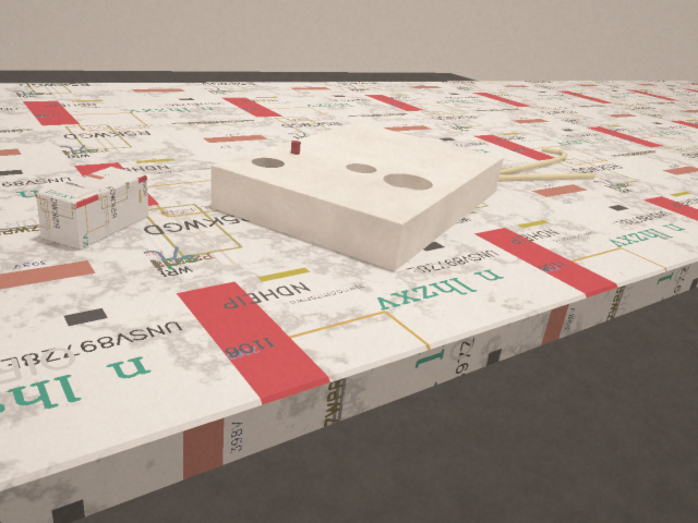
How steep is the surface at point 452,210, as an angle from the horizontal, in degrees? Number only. 90
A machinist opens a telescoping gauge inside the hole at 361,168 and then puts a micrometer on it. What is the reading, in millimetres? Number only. 24
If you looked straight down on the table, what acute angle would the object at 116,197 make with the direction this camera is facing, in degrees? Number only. 18
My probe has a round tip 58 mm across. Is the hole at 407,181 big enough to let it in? No
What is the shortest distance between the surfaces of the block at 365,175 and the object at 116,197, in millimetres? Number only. 47
